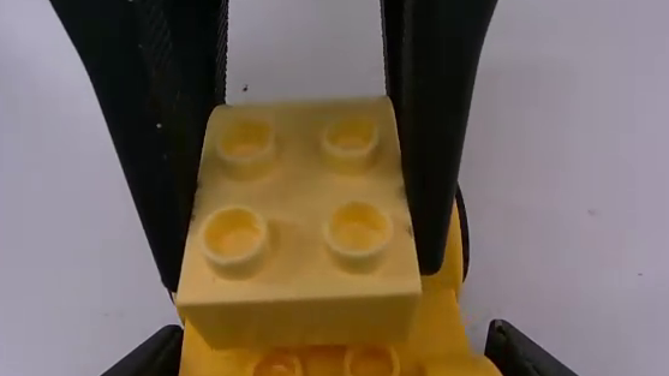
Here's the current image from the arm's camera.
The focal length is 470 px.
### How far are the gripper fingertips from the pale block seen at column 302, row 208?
About 36 mm straight-line.

